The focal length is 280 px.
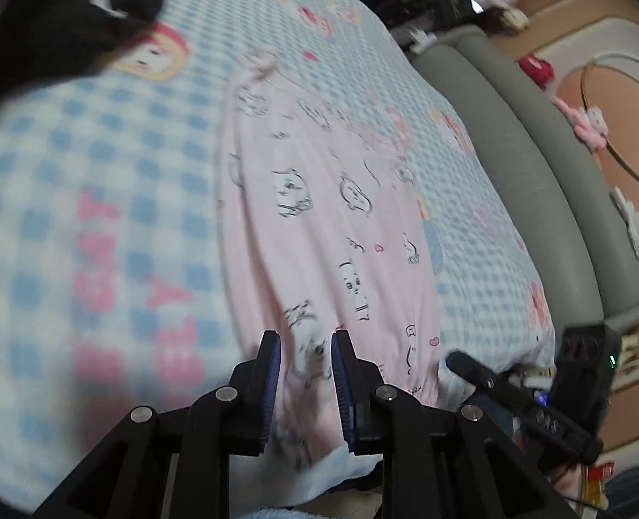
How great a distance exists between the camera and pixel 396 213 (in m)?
0.293

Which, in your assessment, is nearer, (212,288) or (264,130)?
(212,288)

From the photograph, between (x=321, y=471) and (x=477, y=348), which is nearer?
(x=321, y=471)

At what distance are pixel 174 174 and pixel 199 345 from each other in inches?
3.85

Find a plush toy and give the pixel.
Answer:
[587, 121]

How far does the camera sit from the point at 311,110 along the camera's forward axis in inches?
10.64

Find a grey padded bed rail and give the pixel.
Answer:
(555, 182)

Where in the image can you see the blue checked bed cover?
[56,199]

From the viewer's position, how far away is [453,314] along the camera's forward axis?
1.023ft

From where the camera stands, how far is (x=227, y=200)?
162 mm

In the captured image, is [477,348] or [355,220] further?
[477,348]

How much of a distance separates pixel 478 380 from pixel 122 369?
228 millimetres

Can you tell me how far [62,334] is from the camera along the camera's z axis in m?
0.076

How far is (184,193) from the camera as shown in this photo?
14.6 cm

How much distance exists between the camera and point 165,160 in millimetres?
144

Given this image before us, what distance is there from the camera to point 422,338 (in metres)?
0.229

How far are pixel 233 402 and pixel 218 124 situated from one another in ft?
0.615

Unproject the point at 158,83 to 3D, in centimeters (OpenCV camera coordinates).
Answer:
(-11.9, -13.6, 16.0)

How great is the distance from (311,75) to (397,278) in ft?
1.045

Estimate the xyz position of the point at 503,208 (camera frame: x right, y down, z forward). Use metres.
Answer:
(0.546, -0.155, 0.708)
